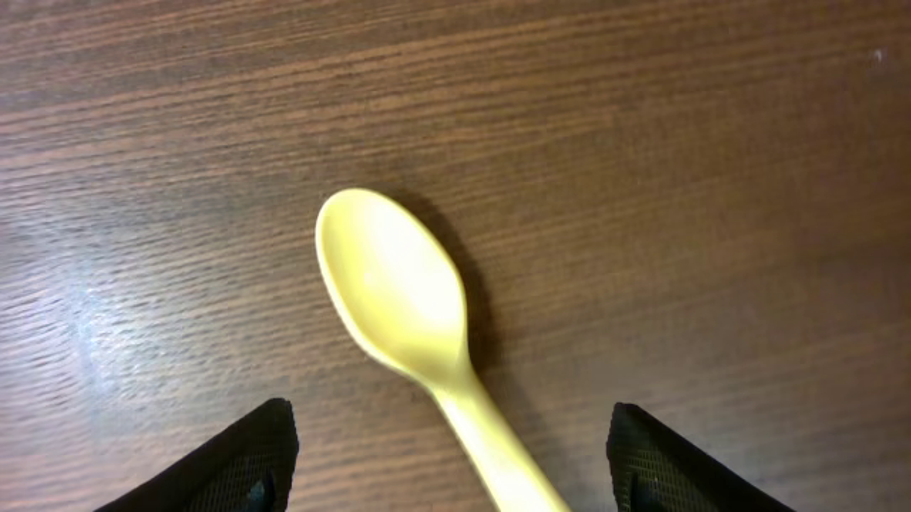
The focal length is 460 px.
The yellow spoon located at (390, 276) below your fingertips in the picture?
no
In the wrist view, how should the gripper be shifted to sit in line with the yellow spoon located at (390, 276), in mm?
left by 17mm, then up by 11mm
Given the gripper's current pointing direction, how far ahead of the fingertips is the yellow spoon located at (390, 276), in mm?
44mm
